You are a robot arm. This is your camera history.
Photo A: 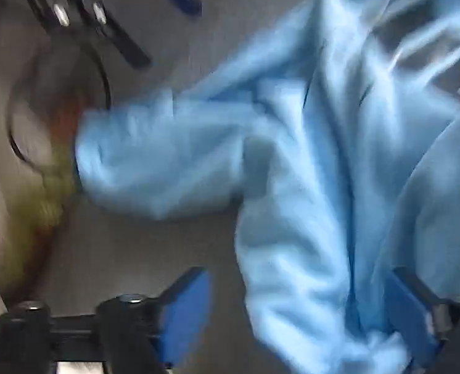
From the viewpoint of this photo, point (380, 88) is 21.1 cm away.
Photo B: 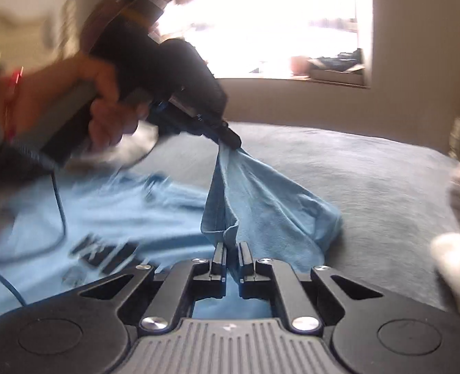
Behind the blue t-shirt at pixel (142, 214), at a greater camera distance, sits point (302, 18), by 150.6 cm.
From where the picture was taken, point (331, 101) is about 135.9 cm away.
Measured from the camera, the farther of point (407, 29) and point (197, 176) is point (407, 29).
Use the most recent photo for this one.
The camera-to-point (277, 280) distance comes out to 8.4 cm.
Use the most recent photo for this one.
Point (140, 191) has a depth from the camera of 40.8 cm.
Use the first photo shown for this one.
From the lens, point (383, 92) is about 21.1 cm away.
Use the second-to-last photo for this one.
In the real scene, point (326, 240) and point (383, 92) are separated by 7.6 cm, point to point.
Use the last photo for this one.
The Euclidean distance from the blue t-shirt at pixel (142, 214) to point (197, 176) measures 14.7 cm.
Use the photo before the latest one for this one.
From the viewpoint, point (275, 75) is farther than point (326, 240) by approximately 7.8 cm.
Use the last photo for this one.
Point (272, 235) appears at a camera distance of 18.2 cm.
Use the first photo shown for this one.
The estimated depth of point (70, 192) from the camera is 40.3 cm.
